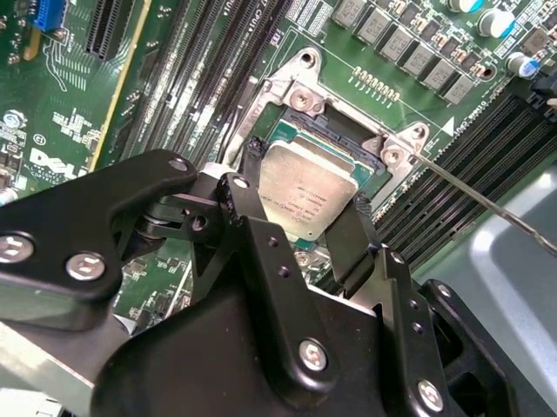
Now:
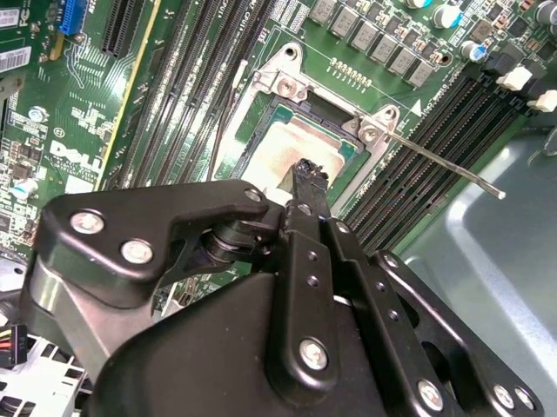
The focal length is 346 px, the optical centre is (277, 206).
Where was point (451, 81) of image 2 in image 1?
[492, 97]
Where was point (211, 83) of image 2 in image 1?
[214, 91]
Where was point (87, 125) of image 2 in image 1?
[71, 133]
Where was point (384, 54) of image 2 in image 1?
[417, 65]
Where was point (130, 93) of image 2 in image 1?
[118, 102]
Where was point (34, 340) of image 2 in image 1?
hidden
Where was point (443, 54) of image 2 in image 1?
[486, 66]
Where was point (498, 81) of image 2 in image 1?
[549, 102]
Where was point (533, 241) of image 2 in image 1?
out of view
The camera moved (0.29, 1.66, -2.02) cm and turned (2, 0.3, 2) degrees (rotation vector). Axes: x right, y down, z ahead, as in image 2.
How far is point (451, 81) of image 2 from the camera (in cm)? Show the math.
In image 1: (492, 97)
Lens distortion: small
Corrected for the turn = (492, 97) rotated by (-2, -0.3, -2) degrees = (484, 103)
Shift in x = 484 - 451 = 33 px
Pixels from centre = 484 - 277 = 207 px
Depth = (focal length * move right - pixels from centre * move ahead) / shift = (346 * 0.29 - 207 * (-2.02)) / 33 = (100.34 - (-418.14)) / 33 = 518.48 / 33 = 15.7 cm
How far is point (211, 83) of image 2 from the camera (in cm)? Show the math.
In image 1: (214, 91)
Lens distortion: small
Corrected for the turn = (214, 91) rotated by (-2, -0.3, -2) degrees = (209, 106)
Shift in y = 106 - 83 = 23 px
Pixels from centre = 106 - 206 = -100 px
Depth = (focal length * move down - pixels from centre * move ahead) / shift = (346 * 1.66 - (-100) * (-2.02)) / 23 = (574.36 - 202) / 23 = 372.36 / 23 = 16.2 cm
